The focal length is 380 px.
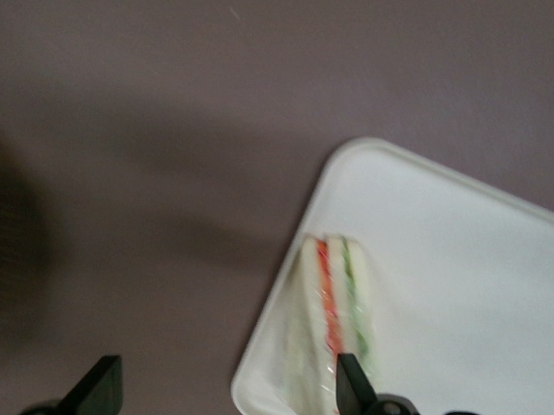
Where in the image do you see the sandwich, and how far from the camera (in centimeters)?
(334, 340), 27.7 centimeters

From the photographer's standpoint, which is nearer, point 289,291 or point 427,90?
point 427,90

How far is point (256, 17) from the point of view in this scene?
27.4 cm

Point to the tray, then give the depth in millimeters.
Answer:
[473, 292], 311 millimeters

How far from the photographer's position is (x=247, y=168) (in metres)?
0.299

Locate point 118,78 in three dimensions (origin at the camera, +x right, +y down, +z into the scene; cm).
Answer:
(-12.1, -9.8, 28.8)

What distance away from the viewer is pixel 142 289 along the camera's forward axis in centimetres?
32.6

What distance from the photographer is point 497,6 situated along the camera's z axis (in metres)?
0.265

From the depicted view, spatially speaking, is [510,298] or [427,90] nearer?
[427,90]

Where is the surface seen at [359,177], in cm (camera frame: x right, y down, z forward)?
(6.4, -2.4, 29.3)

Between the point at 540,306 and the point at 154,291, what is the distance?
1.083 feet

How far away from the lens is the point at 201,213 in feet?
1.013

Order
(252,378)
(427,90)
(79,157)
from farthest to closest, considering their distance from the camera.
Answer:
(252,378) → (79,157) → (427,90)

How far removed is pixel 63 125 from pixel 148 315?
173 mm

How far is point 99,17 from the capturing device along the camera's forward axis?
0.279 meters

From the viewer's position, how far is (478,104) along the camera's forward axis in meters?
0.280

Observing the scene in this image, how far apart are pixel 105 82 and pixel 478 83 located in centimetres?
28.2

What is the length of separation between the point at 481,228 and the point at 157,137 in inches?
10.62

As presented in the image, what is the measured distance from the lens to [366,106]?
28.4 cm
